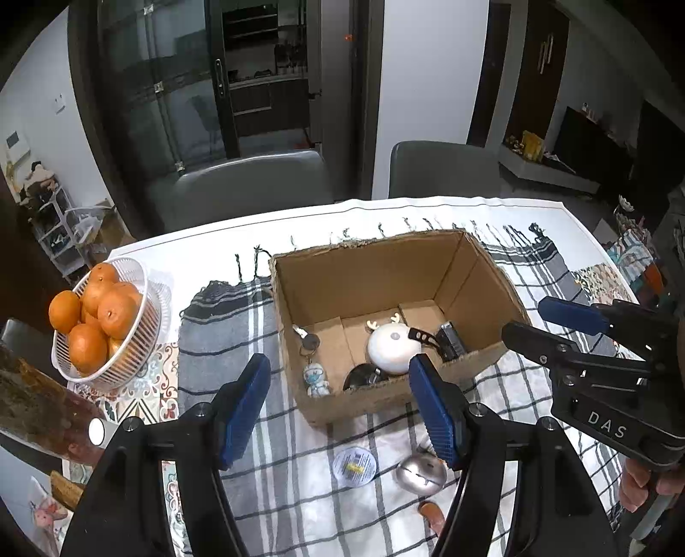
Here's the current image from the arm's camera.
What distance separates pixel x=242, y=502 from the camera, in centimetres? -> 22.5 cm
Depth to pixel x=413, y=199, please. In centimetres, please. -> 58.7 cm
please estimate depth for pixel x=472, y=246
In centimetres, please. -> 28.2 cm
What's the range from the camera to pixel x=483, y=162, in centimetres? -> 61.9 cm
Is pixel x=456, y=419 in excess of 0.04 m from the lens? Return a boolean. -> true
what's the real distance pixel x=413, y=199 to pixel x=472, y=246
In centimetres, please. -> 34.7 cm
